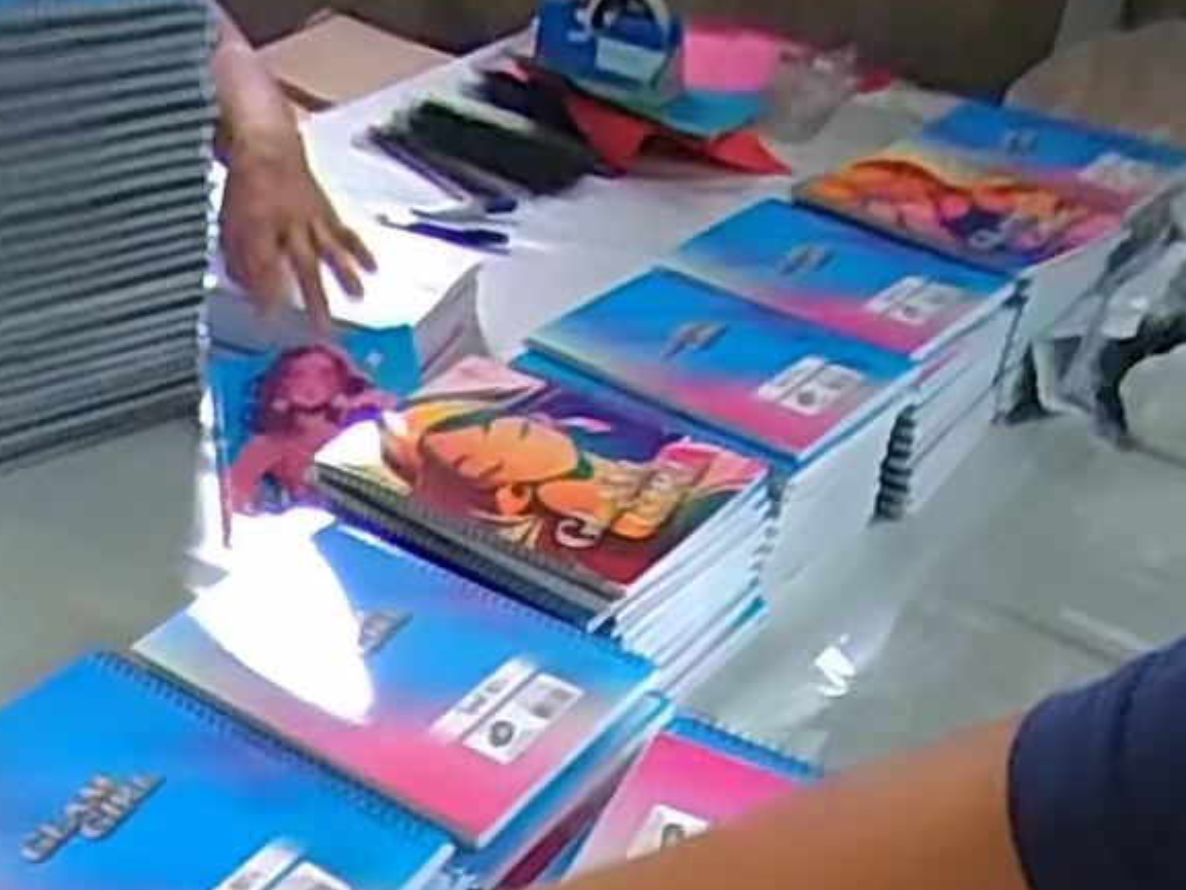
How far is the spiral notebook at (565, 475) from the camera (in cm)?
83.1
